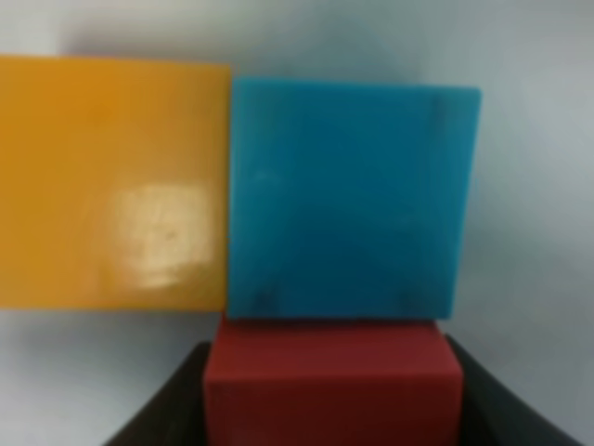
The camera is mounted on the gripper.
width check, the blue block @ 349,172 vs 2 centimetres: is it wider
Answer yes or no. Answer: Yes.
what is distance of the blue block @ 349,172 to the camera
Answer in centimetres. Answer: 9.7 centimetres.
Find the depth of the orange block @ 114,148. Answer in centimetres. Answer: 9.7 centimetres.
